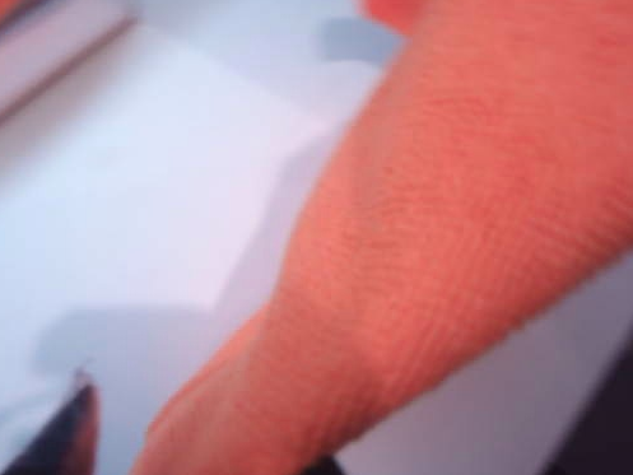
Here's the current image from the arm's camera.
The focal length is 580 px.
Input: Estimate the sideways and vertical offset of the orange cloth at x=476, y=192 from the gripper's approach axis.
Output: 5.0 cm to the right, 2.8 cm up
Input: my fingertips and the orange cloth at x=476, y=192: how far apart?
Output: 6.2 cm
